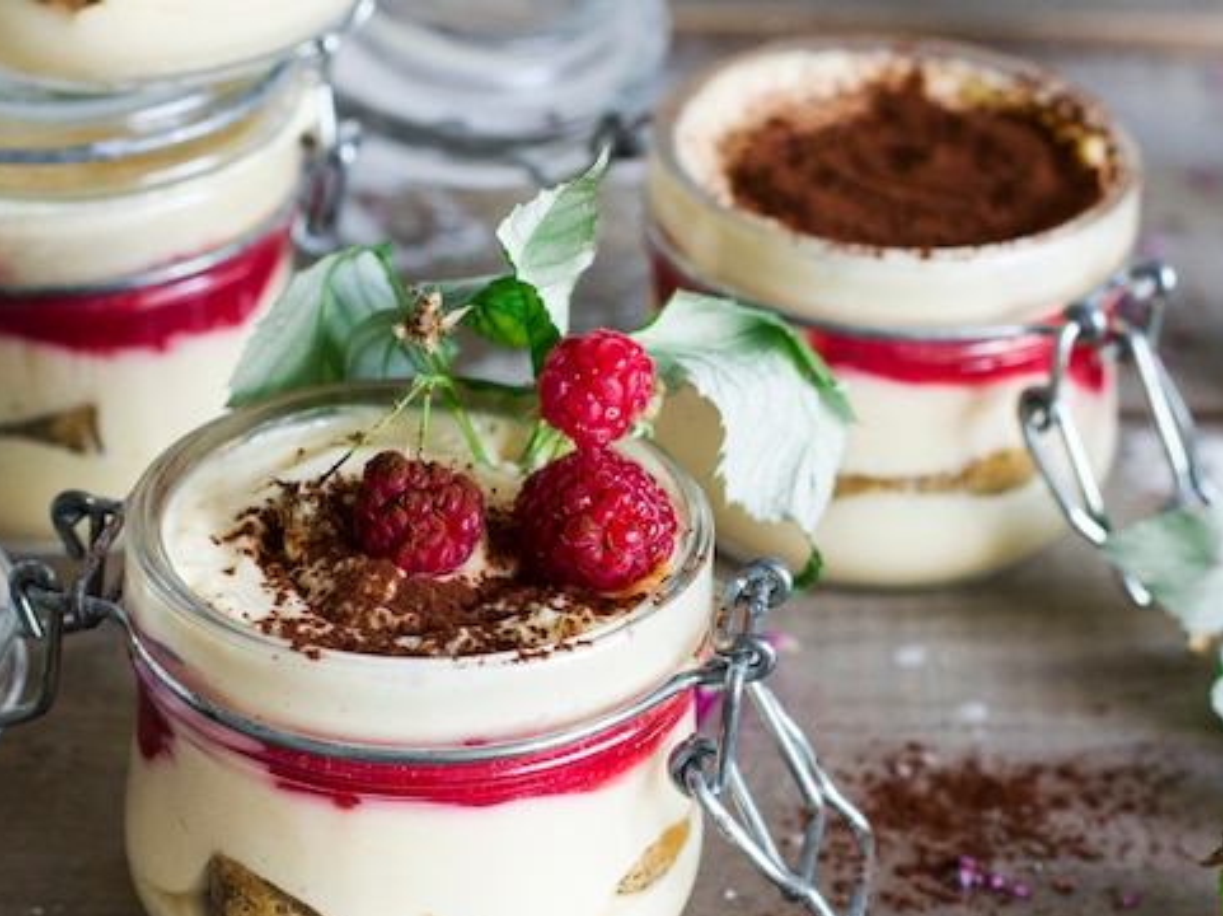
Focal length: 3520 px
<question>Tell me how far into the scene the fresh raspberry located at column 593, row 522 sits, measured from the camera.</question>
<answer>about 0.467 meters</answer>
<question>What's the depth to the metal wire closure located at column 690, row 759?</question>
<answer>about 0.476 meters</answer>
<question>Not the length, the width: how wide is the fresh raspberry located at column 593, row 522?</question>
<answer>about 0.021 meters</answer>
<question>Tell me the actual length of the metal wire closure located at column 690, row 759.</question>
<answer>about 0.123 meters</answer>
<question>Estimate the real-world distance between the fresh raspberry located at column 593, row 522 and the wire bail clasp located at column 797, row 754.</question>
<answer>about 0.060 meters</answer>
